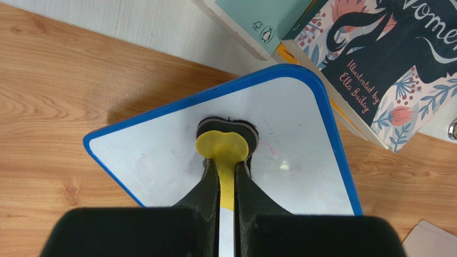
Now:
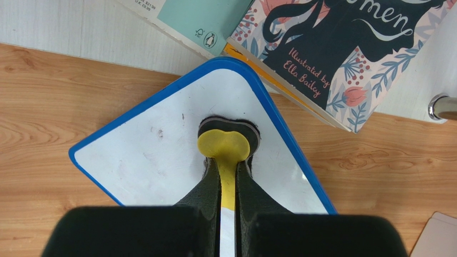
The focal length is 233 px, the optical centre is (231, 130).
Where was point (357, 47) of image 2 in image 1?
[413, 66]
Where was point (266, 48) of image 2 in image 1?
[327, 56]
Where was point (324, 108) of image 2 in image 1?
[369, 125]
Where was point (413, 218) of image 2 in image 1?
[402, 224]
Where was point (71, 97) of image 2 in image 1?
[86, 72]
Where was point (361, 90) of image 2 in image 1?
[408, 110]
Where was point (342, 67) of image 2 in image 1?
[395, 86]
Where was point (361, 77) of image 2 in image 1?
[411, 97]
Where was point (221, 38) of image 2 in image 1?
[277, 34]
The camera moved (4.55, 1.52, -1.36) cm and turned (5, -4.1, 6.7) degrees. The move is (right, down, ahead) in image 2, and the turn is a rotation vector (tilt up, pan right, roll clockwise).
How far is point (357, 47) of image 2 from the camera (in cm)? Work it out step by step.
Match in image 1: (413, 66)
Lens distortion: small
Without the rotation = (413, 66) rotated by (-5, 4.1, -6.7) degrees = (428, 62)
Disparity in x = 428 - 357 = 71 px
Pixels from centre = 428 - 231 = 197 px
Depth = (focal length * move right - pixels from centre * move ahead) / disparity = (233 * 4.55 - 197 * (-1.36)) / 71 = (1060.15 - (-267.92)) / 71 = 1328.07 / 71 = 18.7 cm
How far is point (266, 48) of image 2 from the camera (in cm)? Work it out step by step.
Match in image 1: (327, 56)
Lens distortion: small
Without the rotation = (327, 56) rotated by (-5, 4.1, -6.7) degrees = (336, 64)
Disparity in x = 336 - 266 = 70 px
Pixels from centre = 336 - 231 = 105 px
Depth = (focal length * move right - pixels from centre * move ahead) / disparity = (233 * 4.55 - 105 * (-1.36)) / 70 = (1060.15 - (-142.8)) / 70 = 1202.95 / 70 = 17.2 cm
